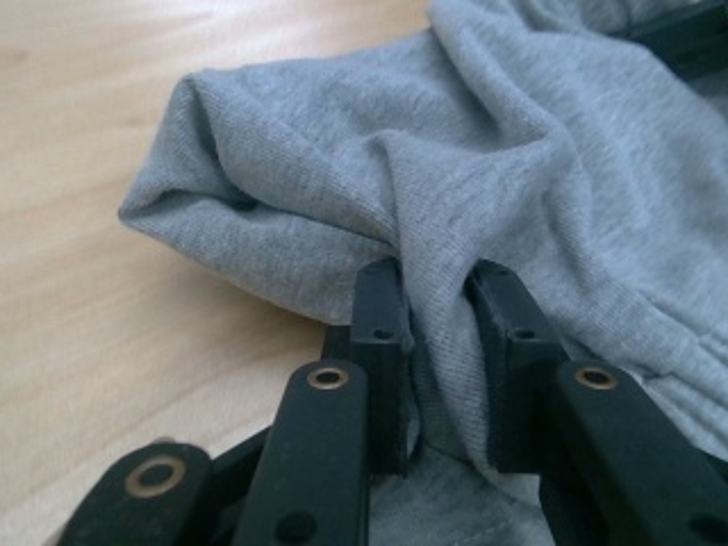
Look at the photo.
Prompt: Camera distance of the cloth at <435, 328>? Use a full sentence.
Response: From the lens, the cloth at <435, 328> is about 3.5 in away.

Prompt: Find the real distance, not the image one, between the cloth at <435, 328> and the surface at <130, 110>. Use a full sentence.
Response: The direct distance between the cloth at <435, 328> and the surface at <130, 110> works out to 5.6 in.

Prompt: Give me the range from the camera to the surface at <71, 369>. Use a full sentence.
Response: From the lens, the surface at <71, 369> is about 4.8 in away.

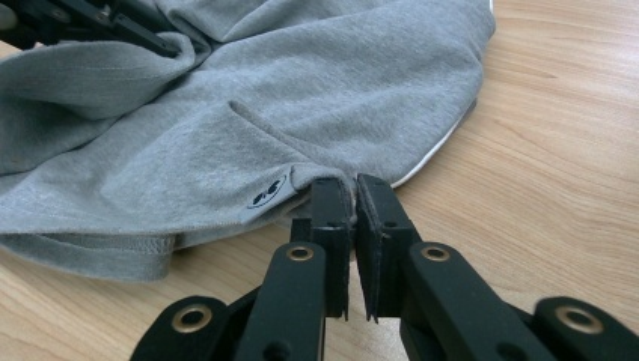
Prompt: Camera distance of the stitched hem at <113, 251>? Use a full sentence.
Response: From the lens, the stitched hem at <113, 251> is about 5.6 in away.

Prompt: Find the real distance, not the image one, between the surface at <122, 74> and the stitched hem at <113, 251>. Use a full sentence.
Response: The direct distance between the surface at <122, 74> and the stitched hem at <113, 251> works out to 4.5 in.

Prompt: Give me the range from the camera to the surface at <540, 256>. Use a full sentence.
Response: From the lens, the surface at <540, 256> is about 5.7 in away.

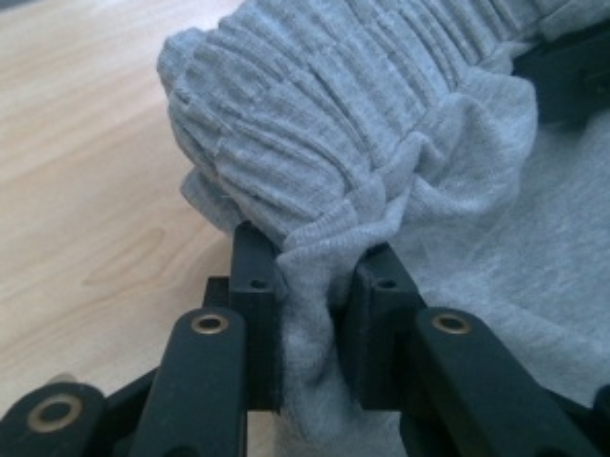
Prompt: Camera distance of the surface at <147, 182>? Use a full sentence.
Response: From the lens, the surface at <147, 182> is about 7.5 in away.

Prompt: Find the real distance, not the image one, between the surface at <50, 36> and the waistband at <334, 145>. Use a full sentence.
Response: The direct distance between the surface at <50, 36> and the waistband at <334, 145> works out to 8.8 in.

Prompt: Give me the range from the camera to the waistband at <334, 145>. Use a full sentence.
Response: From the lens, the waistband at <334, 145> is about 3.8 in away.

